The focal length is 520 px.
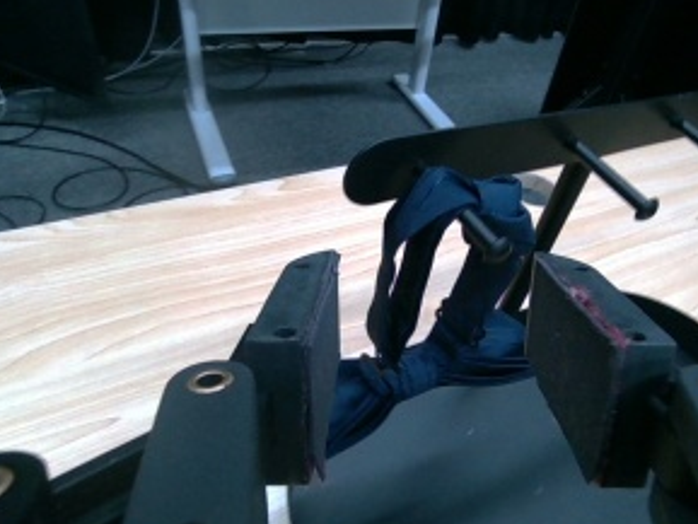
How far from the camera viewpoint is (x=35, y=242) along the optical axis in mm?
377

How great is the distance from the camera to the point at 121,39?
1645 millimetres

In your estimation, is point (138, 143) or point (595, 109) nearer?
point (595, 109)

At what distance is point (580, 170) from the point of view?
0.215 metres

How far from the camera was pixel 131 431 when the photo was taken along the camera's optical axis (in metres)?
0.289

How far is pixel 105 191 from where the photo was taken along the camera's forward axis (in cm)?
132.6

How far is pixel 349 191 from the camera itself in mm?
154

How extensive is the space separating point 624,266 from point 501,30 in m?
1.949

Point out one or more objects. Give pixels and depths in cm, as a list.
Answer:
- black oval tray (477, 484): 27.8 cm
- peg rack (597, 131): 18.9 cm

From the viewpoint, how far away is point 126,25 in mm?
1619

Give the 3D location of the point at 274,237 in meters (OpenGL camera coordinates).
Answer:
(-0.056, 0.018, -0.400)

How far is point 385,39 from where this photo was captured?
1938 mm

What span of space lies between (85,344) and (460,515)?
238 mm

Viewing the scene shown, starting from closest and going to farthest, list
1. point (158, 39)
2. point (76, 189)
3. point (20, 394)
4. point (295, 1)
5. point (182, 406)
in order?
point (182, 406) → point (20, 394) → point (76, 189) → point (295, 1) → point (158, 39)

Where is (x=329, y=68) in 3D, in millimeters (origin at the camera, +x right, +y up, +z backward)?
(-65, 676, -1838)

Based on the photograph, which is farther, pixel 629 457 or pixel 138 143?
pixel 138 143

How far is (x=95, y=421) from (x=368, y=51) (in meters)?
1.890

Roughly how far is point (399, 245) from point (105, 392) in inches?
9.00
